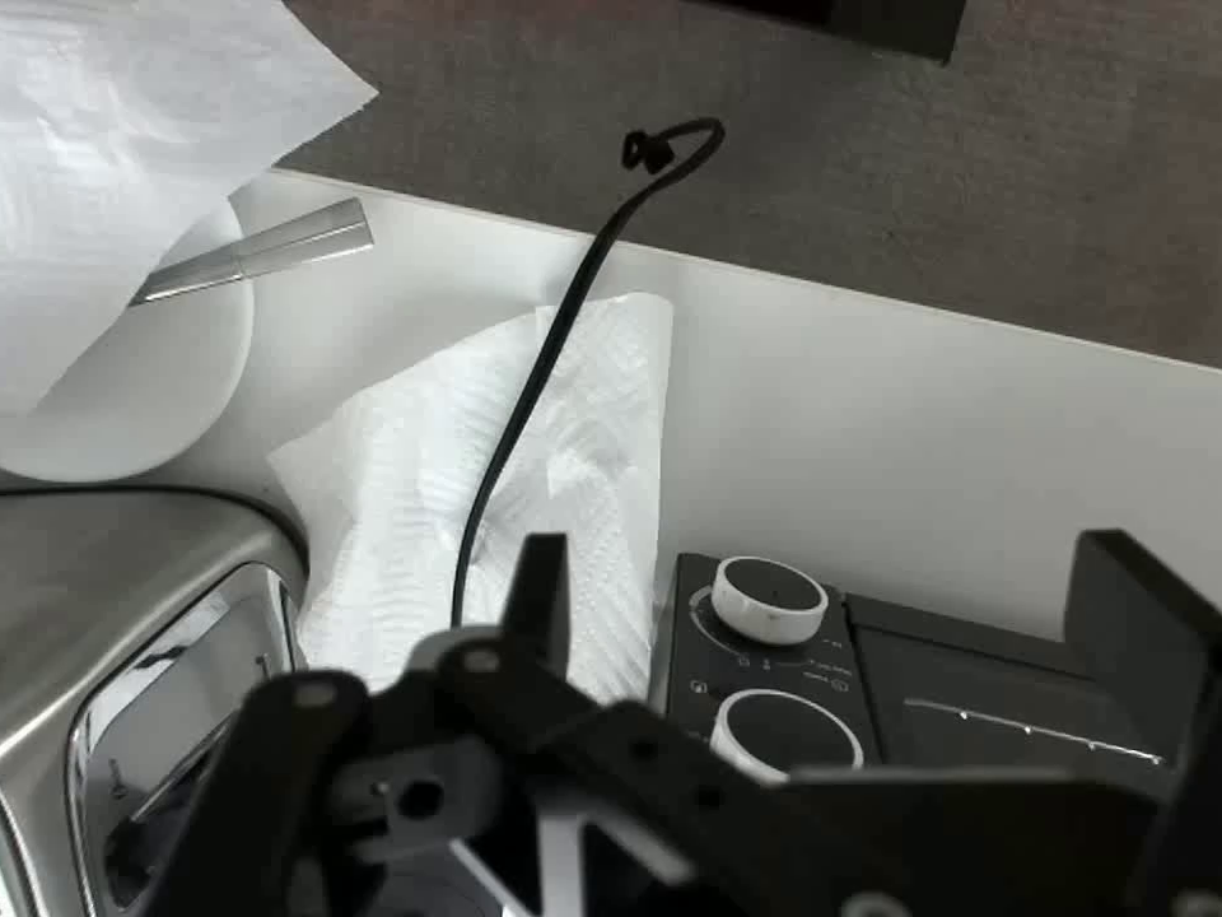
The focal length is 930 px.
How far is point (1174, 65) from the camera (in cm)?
104.9
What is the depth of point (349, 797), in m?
0.10
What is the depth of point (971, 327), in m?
0.39
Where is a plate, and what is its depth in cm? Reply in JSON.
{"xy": [143, 392], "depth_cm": 39.5}
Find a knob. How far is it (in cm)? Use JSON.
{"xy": [770, 603], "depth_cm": 32.8}
